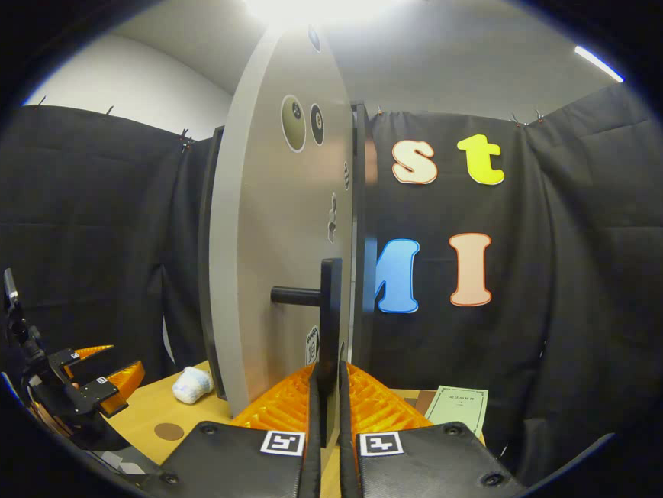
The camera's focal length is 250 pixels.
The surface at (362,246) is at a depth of 0.417 m.
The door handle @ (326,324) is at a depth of 0.116 m.
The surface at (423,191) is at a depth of 0.832 m.
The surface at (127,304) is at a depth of 0.813 m.
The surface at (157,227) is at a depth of 0.857 m.
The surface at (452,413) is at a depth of 0.431 m.
